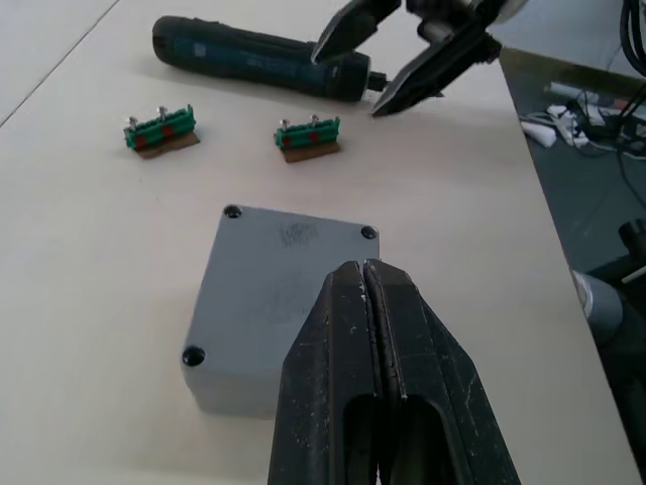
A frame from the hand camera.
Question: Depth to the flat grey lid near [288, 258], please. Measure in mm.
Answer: 157 mm

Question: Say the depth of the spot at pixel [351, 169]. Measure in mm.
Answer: 283 mm

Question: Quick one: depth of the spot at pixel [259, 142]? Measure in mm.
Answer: 284 mm

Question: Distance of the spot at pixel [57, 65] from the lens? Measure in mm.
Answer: 303 mm

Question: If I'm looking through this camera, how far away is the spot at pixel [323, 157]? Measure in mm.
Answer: 284 mm

